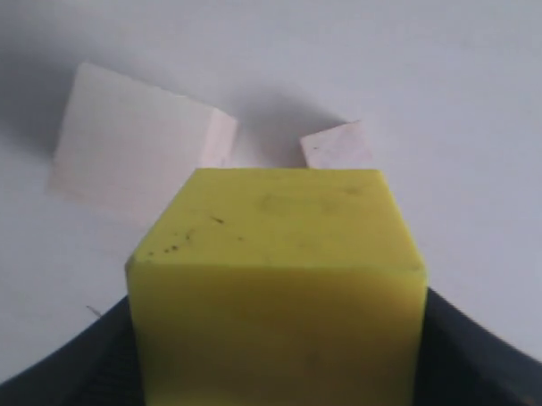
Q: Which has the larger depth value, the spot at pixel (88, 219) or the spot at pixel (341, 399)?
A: the spot at pixel (88, 219)
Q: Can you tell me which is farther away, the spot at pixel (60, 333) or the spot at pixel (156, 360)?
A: the spot at pixel (60, 333)
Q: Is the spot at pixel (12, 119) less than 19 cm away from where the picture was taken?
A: nope
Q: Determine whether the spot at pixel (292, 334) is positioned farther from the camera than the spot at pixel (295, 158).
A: nope
